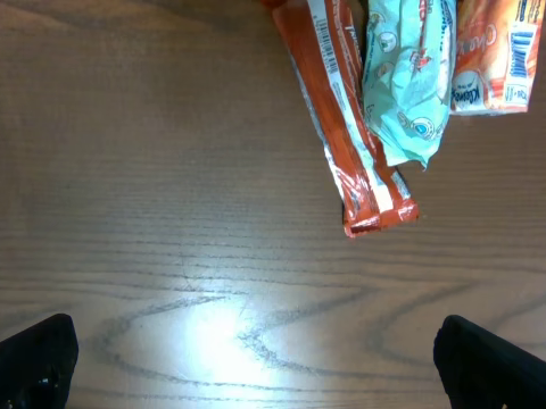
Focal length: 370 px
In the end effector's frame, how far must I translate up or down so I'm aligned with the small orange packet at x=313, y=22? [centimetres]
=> The up/down offset of the small orange packet at x=313, y=22 from the tool axis, in the tool frame, is 7.4 cm up.
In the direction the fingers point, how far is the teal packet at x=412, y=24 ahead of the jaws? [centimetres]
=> In the pointing direction, the distance still to close between the jaws and the teal packet at x=412, y=24 is 15.8 cm.
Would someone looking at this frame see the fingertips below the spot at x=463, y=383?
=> No.
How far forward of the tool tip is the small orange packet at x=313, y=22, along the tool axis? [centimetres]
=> The forward offset of the small orange packet at x=313, y=22 from the gripper's fingertips along the tool axis is 16.8 cm.
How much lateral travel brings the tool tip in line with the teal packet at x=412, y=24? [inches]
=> Compared with the fingertips, the teal packet at x=412, y=24 sits off to the side by 3.5 in to the right.
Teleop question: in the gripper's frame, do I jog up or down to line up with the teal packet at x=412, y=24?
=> To aim directly at the teal packet at x=412, y=24, the end effector must shift, in its own frame, up.
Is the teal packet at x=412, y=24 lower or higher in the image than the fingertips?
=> In the image, the teal packet at x=412, y=24 appears higher than the fingertips.
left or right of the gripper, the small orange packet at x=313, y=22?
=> Measured against the claw, the small orange packet at x=313, y=22 lies right.
